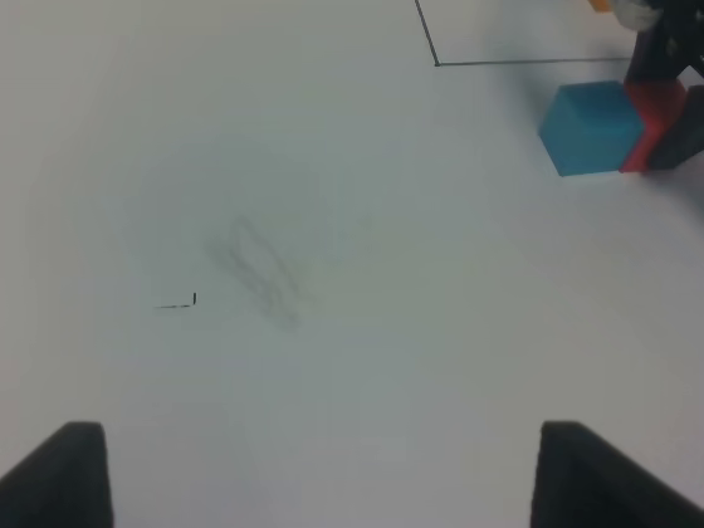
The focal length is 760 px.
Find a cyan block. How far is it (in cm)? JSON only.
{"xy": [591, 130], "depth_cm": 43.1}
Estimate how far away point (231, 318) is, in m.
0.39
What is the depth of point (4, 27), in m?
0.50
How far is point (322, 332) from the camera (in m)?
0.39
